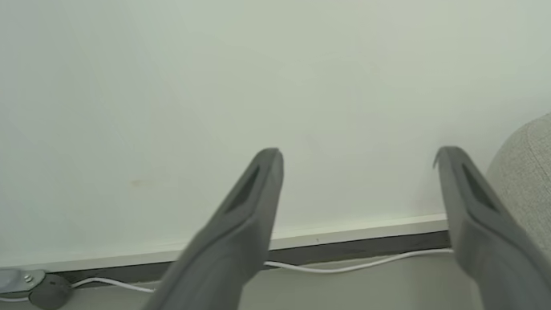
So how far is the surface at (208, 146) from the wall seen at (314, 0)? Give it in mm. about 237mm
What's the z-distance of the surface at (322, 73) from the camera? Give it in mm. about 466mm
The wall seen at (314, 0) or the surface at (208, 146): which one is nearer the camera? the wall seen at (314, 0)
